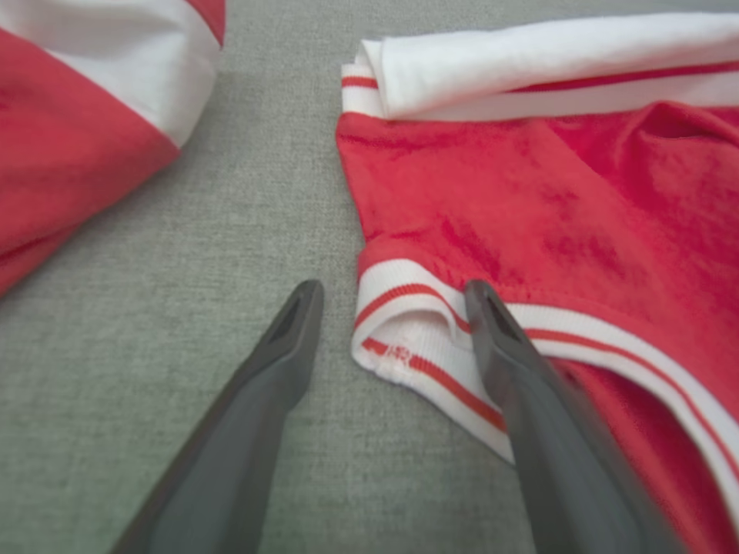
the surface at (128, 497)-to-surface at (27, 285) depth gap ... 2.5 cm.
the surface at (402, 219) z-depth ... 11.2 cm.
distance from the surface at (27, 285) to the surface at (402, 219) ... 10.8 cm.
